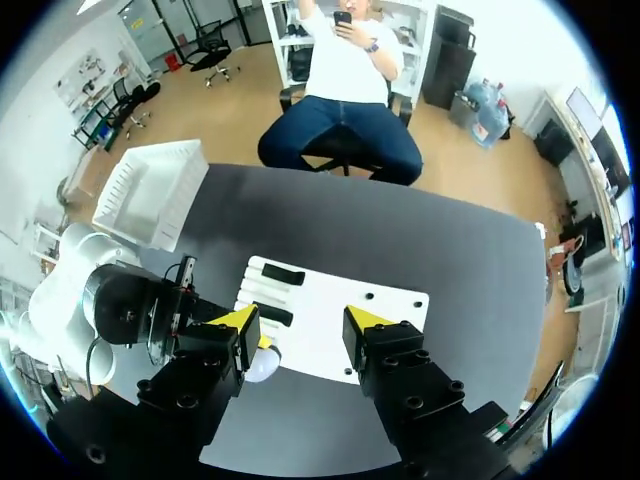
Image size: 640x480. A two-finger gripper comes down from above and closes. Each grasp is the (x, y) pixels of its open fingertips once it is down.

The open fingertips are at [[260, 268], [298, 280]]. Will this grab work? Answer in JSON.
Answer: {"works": false, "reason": "finger_hits_object"}

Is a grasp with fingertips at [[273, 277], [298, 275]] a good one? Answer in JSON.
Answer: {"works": false, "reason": "too_narrow"}

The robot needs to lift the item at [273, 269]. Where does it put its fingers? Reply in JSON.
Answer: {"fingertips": [[281, 289], [289, 263]]}

